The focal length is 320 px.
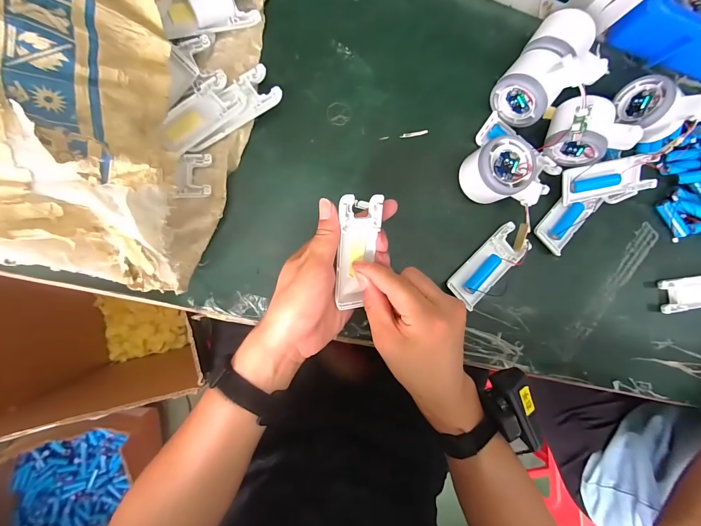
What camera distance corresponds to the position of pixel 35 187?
8.01 inches

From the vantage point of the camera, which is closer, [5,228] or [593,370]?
[5,228]

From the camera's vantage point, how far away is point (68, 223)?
8.44 inches

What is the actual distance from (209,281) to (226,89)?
0.185 m

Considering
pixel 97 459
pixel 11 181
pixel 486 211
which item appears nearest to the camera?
pixel 11 181

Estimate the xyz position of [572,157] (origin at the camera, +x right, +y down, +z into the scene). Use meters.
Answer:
(0.253, -0.120, 0.367)

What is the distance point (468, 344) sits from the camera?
1.162 feet

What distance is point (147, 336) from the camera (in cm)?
97.0

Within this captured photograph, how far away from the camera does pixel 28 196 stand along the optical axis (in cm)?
20.4

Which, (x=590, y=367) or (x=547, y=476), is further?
(x=547, y=476)

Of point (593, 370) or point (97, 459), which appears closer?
point (593, 370)

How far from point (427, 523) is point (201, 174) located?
1.722ft

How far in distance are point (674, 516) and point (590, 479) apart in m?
0.255

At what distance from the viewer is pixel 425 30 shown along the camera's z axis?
1.147 ft

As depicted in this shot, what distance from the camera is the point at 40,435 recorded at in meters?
0.746

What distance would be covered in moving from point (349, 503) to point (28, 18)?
0.475 meters

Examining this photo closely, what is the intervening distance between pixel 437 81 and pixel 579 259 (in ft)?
0.869

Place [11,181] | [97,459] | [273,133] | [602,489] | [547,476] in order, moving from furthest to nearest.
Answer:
[97,459]
[547,476]
[602,489]
[273,133]
[11,181]

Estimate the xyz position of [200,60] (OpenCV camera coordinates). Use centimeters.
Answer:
(-14.8, -20.0, 31.8)

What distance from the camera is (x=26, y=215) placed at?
19.9cm

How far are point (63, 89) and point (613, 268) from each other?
54.8 centimetres

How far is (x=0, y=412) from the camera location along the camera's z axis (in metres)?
0.626

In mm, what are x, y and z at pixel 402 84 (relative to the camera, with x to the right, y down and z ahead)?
(57, -194, 351)
